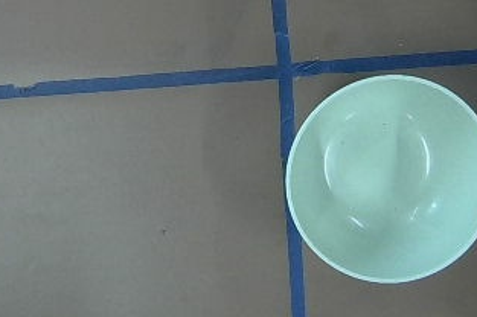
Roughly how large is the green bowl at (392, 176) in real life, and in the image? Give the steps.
Physical size ≈ 13.4 cm
Edge pixels: (317, 253), (466, 104)
Size in pixels = sqrt((466 - 317)^2 + (253 - 104)^2) = 211 px
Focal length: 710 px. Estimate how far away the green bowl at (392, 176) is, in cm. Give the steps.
Depth = focal length * physical size / size in pixels = 710 * 13.4 / 211 = 45.1 cm
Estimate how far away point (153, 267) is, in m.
0.510
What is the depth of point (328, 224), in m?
0.481
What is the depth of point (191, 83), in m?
0.495
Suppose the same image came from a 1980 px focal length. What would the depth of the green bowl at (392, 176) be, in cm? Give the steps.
Depth = focal length * physical size / size in pixels = 1980 * 13.4 / 211 = 125.7 cm
